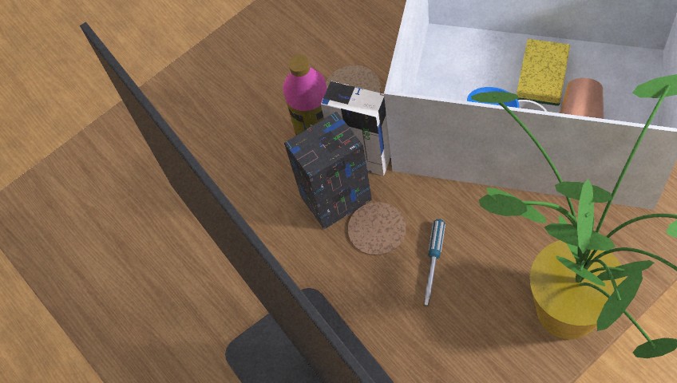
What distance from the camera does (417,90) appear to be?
1.488m

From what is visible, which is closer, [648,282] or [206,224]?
[206,224]

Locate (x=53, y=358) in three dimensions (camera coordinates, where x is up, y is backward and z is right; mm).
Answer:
(-371, -1994, -632)

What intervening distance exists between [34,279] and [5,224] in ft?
0.387

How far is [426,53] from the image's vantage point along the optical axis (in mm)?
1520

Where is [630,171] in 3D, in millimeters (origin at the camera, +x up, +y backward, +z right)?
(29, -1266, 411)

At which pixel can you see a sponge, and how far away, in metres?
(543, 72), 1.449 metres

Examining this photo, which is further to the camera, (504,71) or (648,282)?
(504,71)

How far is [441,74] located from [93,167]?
59.7 cm

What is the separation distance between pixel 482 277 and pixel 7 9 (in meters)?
1.740

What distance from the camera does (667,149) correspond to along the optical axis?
1198 mm

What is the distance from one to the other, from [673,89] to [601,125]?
7.01 inches

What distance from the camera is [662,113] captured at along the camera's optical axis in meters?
1.380

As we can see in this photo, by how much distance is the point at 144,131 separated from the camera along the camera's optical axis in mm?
1078

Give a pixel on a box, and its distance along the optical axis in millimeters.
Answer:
(330, 169), 1257 millimeters

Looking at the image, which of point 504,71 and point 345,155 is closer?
point 345,155

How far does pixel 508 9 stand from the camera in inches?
57.89

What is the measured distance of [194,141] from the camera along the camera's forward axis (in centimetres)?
149.1

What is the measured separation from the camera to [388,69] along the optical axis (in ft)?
4.977
